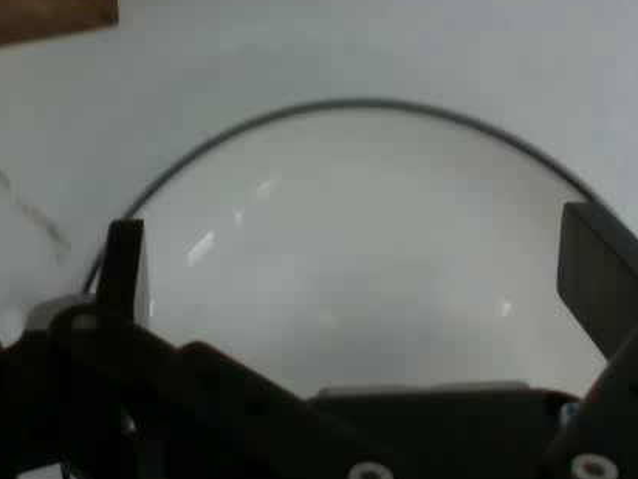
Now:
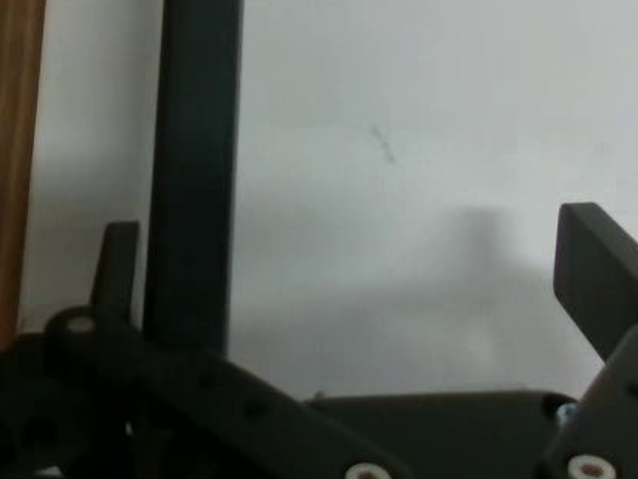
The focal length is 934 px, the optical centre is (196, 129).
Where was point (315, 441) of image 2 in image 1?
on the gripper
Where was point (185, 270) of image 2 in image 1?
out of view
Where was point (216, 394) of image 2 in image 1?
on the gripper
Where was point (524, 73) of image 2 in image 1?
out of view
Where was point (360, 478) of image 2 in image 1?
on the gripper
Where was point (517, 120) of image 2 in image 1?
out of view
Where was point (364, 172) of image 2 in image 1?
out of view
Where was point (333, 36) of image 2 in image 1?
out of view
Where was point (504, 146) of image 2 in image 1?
out of view
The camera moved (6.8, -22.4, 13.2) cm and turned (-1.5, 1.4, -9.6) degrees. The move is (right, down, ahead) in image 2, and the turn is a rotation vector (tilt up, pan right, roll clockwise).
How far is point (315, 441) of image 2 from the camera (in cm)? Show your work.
In image 1: it moves with the camera, so can't triangulate
Depth by eye ≈ 10.0 cm
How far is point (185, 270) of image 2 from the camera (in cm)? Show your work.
In image 1: out of view, so can't triangulate
Depth by eye ≈ 15.9 cm
